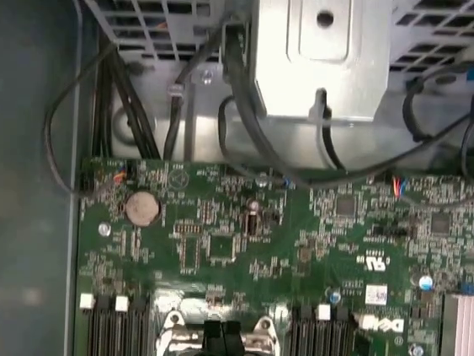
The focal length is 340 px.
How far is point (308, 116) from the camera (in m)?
0.121
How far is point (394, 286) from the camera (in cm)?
20.2
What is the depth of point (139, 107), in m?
0.211
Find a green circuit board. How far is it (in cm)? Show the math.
Location: (206, 242)
Endpoints: (77, 272), (457, 290)
Apparent size = √((457 - 77)² + (290 - 272)²) = 380 px
True size ≈ 23.2 cm
Depth = focal length × true size / apparent size = 340 × 23.2 / 380 = 20.8 cm
